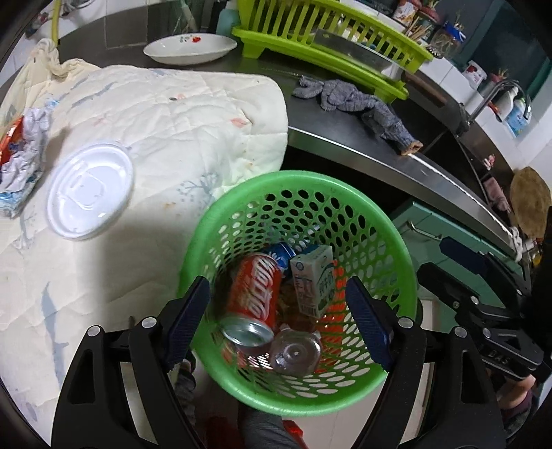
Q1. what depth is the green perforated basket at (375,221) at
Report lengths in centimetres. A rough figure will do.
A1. 26 cm

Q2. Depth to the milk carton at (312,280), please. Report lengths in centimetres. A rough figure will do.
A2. 30 cm

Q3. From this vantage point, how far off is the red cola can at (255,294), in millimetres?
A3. 230 mm

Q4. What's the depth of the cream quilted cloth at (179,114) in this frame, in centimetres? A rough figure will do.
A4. 19 cm

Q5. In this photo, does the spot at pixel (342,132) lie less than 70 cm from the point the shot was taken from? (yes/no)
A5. Yes

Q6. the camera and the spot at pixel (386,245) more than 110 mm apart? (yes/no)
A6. Yes

